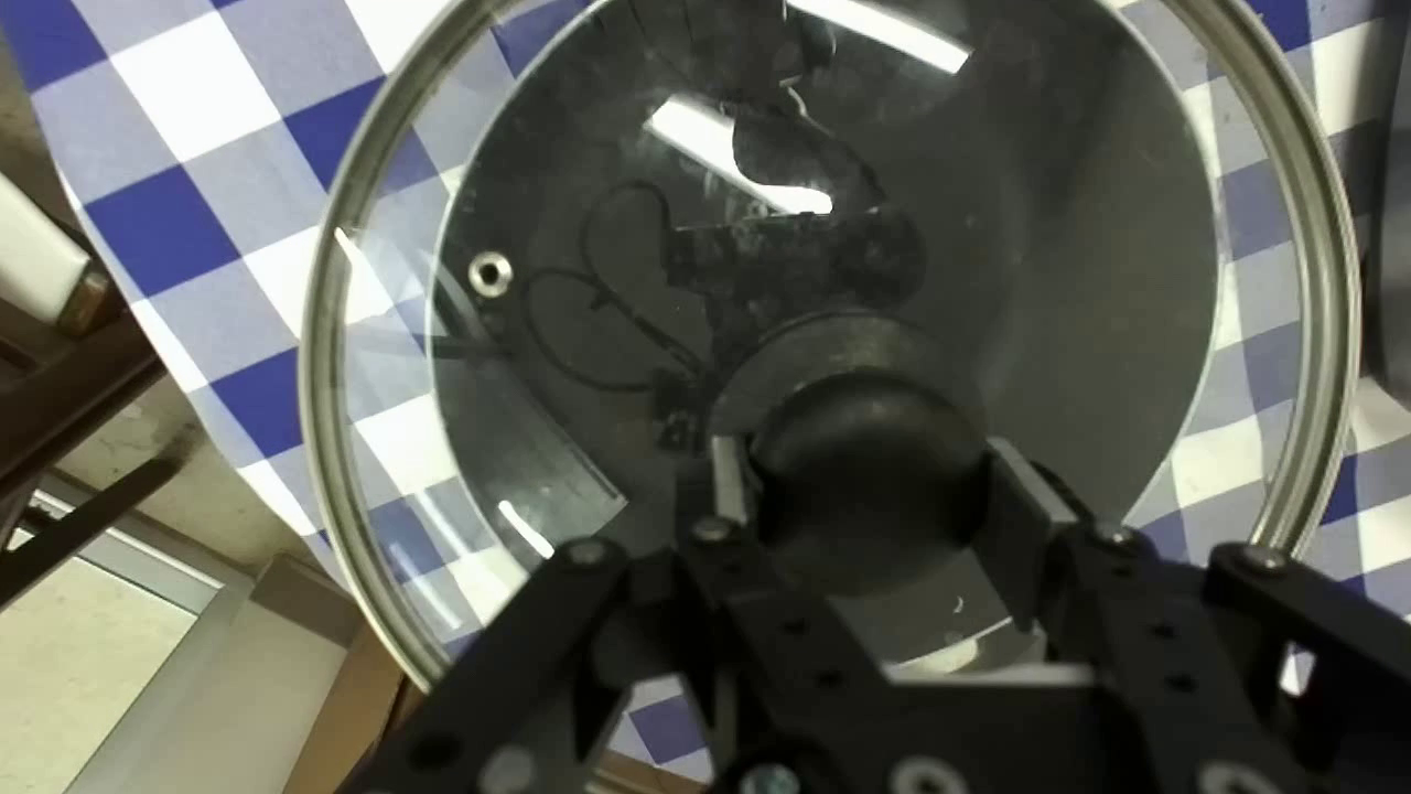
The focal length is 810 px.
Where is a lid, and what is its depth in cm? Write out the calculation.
Location: (972, 174)
Edges: (301, 366), (1343, 201)
Size in the image = sqrt((1343 - 301)^2 + (366 - 201)^2) = 1055 px
True size ≈ 23.6 cm
Depth = focal length * true size / size in the image = 810 * 23.6 / 1055 = 18.1 cm
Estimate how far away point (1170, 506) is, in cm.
40.2
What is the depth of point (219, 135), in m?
0.306
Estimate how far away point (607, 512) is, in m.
0.194
